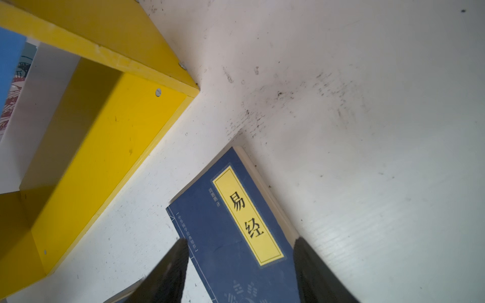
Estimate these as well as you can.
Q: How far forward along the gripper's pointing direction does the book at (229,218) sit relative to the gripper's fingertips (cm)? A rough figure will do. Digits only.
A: 7
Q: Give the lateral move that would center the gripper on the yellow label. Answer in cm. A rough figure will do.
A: 1 right
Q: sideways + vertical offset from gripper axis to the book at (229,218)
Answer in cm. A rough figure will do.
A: 1 left, 5 down
